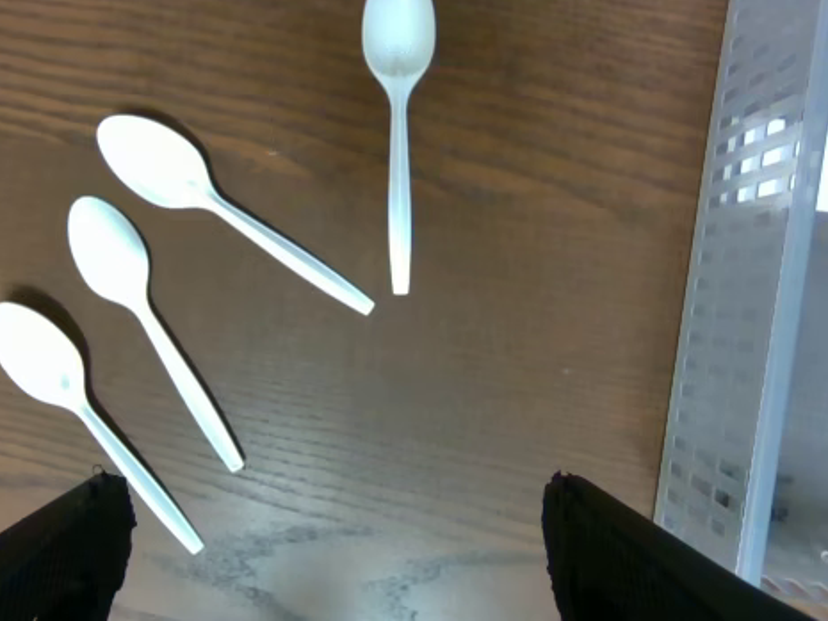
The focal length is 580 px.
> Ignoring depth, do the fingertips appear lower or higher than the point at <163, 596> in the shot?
Higher.
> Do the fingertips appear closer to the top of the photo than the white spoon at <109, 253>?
No.
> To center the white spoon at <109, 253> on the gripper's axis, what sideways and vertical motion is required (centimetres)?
Left 11.8 centimetres, then down 4.0 centimetres.
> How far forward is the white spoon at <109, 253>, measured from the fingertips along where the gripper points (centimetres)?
21.7 centimetres.
